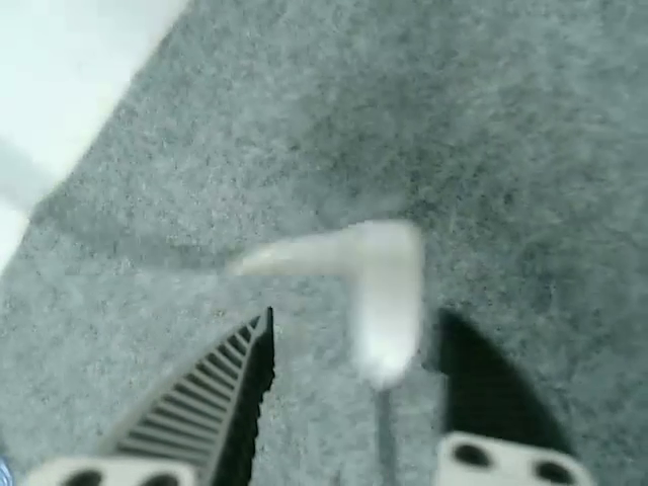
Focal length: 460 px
pixel [548, 192] vs pixel [155, 183] nearer: Pixel [548, 192].
depth reading for pixel [372, 135]: 0.22 meters.
line length pixel [155, 183] to pixel [548, 192]: 0.20 meters.
est. distance pixel [372, 135] to pixel [26, 56]: 0.23 meters.
pixel [26, 56] distance to camera: 0.29 meters.
lens-to-pixel [76, 316] distance: 0.28 meters.
Euclidean pixel [76, 316]–pixel [279, 33]: 0.21 meters.
